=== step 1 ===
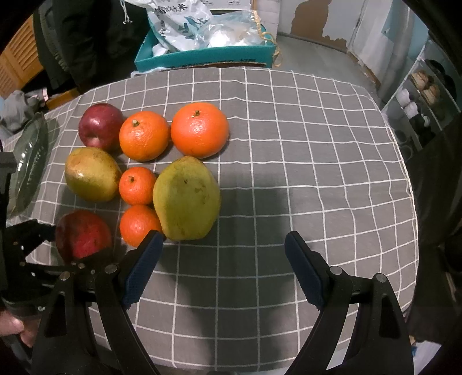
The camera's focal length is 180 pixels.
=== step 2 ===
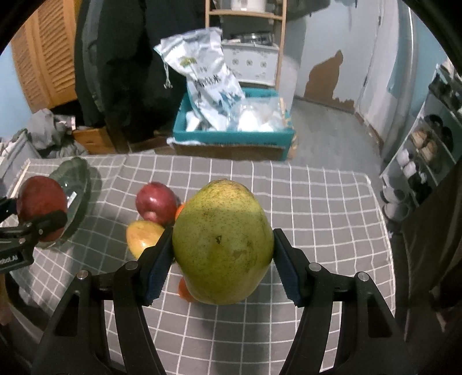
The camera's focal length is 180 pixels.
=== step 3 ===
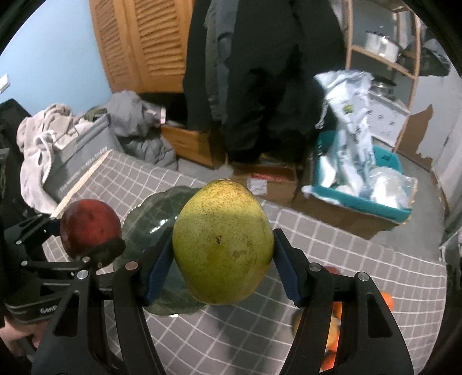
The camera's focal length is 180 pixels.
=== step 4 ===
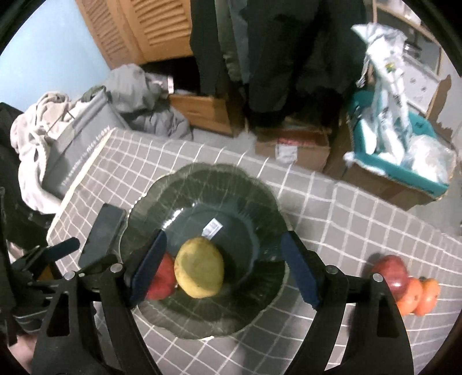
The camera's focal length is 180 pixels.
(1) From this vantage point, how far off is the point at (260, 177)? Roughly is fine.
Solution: 27 centimetres
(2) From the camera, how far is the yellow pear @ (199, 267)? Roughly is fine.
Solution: 19 centimetres
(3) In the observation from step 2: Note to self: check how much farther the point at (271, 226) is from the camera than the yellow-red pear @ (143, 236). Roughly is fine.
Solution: 8 centimetres
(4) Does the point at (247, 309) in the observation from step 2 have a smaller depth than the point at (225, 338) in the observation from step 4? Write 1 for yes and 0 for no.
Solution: 0
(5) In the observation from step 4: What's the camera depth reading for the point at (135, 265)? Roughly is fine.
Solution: 7 centimetres
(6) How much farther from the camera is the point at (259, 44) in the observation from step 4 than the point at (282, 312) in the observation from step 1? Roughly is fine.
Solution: 15 centimetres
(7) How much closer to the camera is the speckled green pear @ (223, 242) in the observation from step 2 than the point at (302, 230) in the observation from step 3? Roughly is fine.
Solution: 22 centimetres
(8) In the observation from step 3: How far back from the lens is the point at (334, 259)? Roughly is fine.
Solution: 26 centimetres
